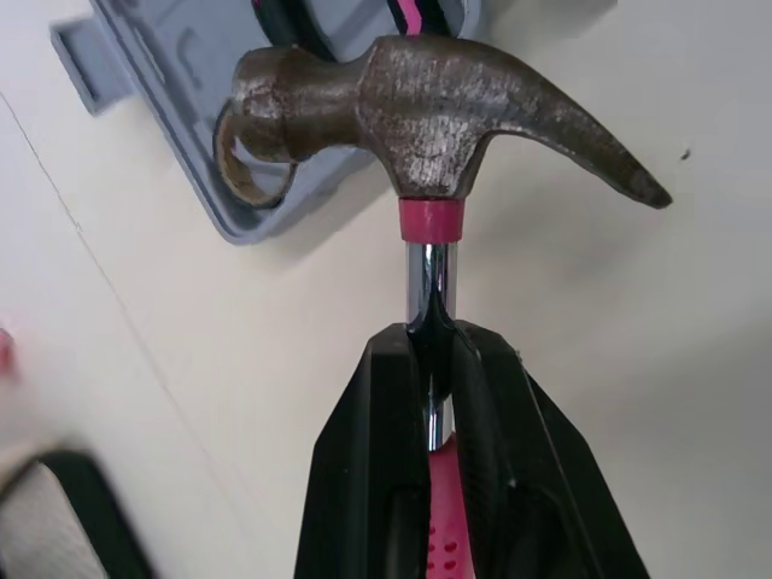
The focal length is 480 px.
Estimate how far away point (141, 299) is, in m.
0.244
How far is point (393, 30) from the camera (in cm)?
14.0
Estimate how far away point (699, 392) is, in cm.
12.9
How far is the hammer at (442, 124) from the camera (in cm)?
8.3
